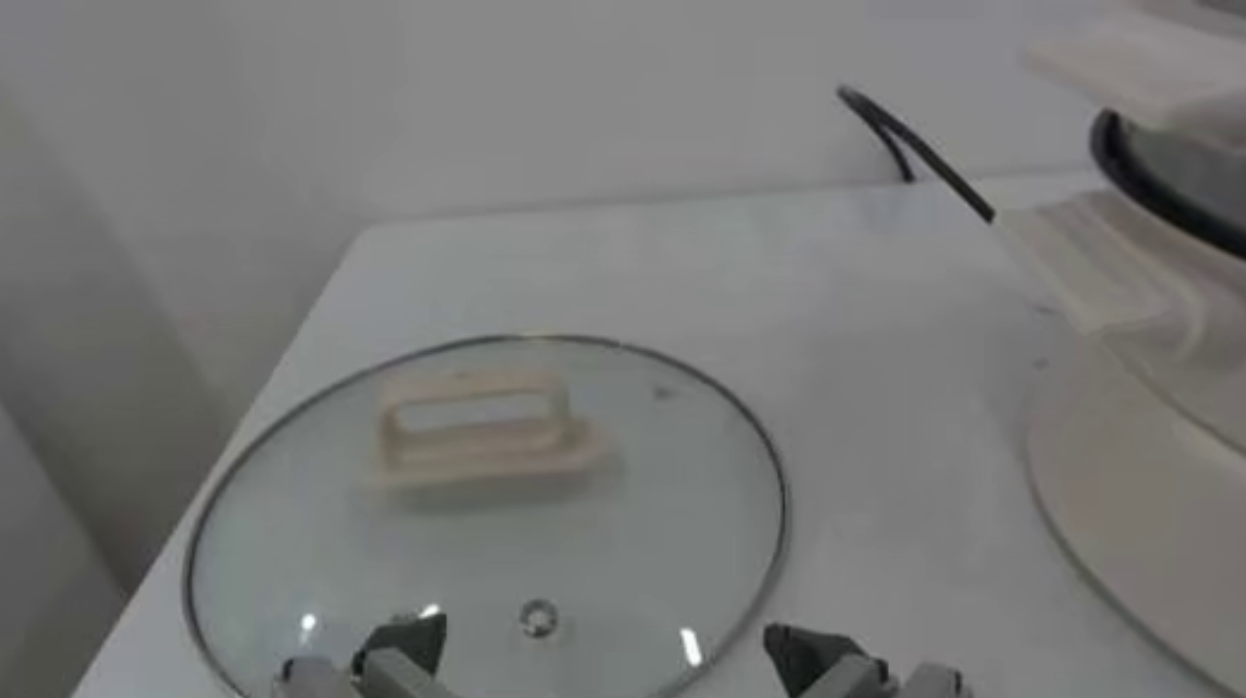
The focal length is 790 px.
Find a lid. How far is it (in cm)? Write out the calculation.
Location: (526, 485)
Edges: (195, 528), (786, 513)
Apparent size = sqrt((786 - 195)**2 + (528 - 513)**2) = 591 px
Physical size ~ 27.5 cm
Depth = focal length * physical size / apparent size = 790 * 27.5 / 591 = 36.8 cm
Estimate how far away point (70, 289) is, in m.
0.696
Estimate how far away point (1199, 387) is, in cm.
23.8
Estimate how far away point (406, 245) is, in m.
0.619
